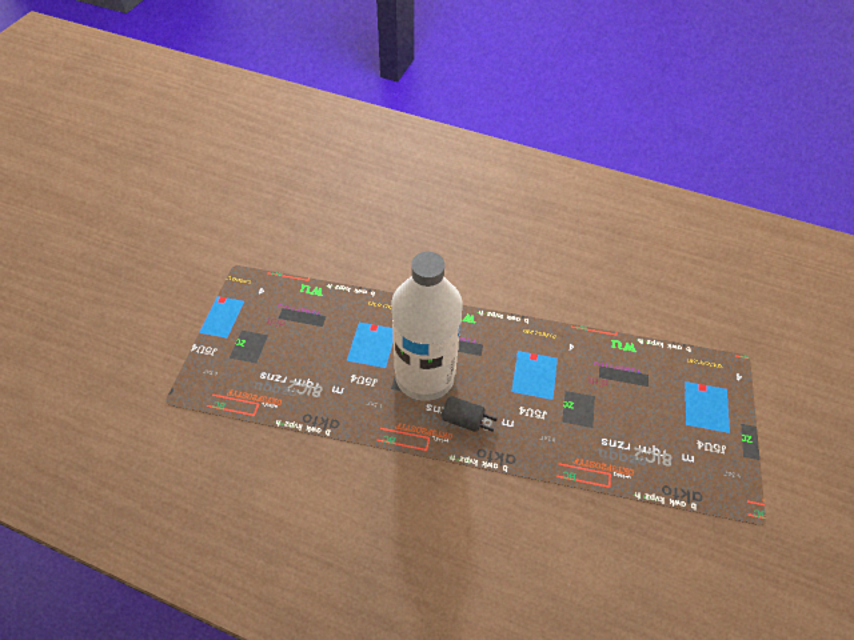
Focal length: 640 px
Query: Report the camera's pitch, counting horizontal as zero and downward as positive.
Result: 55°
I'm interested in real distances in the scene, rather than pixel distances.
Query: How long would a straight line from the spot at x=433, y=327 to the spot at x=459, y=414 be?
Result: 127 millimetres
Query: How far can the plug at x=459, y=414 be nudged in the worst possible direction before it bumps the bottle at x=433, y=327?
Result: 10 millimetres
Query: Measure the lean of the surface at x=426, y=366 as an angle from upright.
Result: 0°
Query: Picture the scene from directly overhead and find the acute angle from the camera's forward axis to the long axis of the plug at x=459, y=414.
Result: 70°
